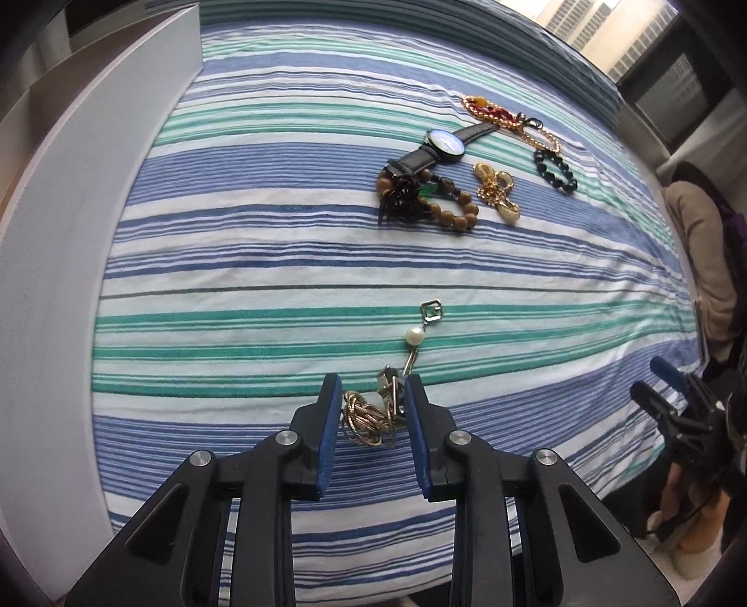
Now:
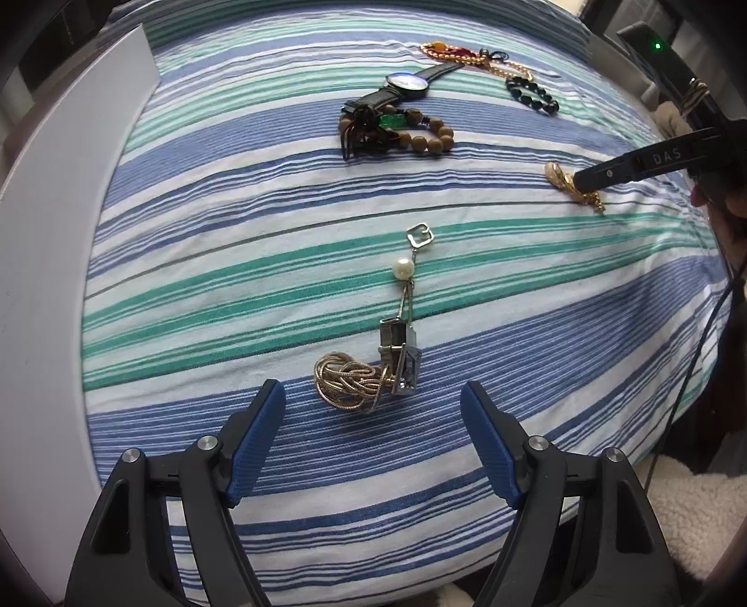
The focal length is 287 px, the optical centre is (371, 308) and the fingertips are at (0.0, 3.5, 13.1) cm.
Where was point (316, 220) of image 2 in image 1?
[344, 281]
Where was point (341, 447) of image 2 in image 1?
[339, 481]
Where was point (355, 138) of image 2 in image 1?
[390, 201]
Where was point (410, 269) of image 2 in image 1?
[420, 338]
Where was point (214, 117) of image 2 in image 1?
[254, 134]
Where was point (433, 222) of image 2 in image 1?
[444, 300]
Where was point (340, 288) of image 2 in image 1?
[357, 350]
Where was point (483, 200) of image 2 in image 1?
[491, 283]
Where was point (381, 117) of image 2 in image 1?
[420, 189]
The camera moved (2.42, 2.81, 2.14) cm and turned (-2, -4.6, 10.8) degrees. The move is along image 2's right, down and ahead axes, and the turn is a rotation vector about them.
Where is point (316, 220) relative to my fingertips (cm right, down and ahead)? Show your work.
Same point in image 1: (344, 281)
Lens distortion: too large to triangulate
Depth by eye ~ 15.0 cm
Right of the camera ~ -3.0 cm
Down from the camera ~ -4.8 cm
Offset = (right, down, depth) - fingertips = (-3.0, -4.8, 15.0) - (0.0, 3.5, 13.1) = (-3.0, -8.3, 1.9) cm
Would closing now pinch that exact spot? no
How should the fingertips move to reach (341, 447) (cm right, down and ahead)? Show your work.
Same point in image 1: (339, 481)
Lens distortion: large, but it mostly cancels out here
Without the rotation = (339, 481) rotated by (2, 4.6, -10.8) degrees = (394, 468)
Disparity in x = 394 - 341 = 53 px
Pixels from centre = 394 - 371 = 23 px
Depth = (focal length * move right - pixels from centre * move ahead) / disparity = (287 * 2.42 - 23 * 2.14) / 53 = (694.54 - 49.22) / 53 = 645.32 / 53 = 12.2 cm
Right of the camera ~ -1.4 cm
Down from the camera ~ 6.5 cm
Offset = (right, down, depth) - fingertips = (-1.4, 6.5, 12.2) - (0.0, 3.5, 13.1) = (-1.4, 3.0, -0.9) cm
Would closing now pinch that exact spot? no
